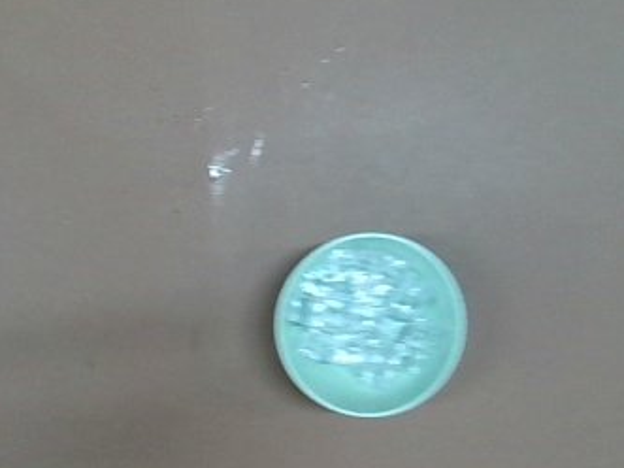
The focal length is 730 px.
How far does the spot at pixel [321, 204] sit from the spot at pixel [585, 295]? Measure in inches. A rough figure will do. 9
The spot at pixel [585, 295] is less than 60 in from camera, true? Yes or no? yes
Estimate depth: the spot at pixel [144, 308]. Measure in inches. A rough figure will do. 23
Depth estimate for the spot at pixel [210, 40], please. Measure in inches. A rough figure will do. 23
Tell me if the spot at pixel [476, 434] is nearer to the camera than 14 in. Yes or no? no
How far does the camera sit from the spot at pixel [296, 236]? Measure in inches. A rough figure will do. 23
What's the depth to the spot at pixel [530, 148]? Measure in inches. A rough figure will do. 23
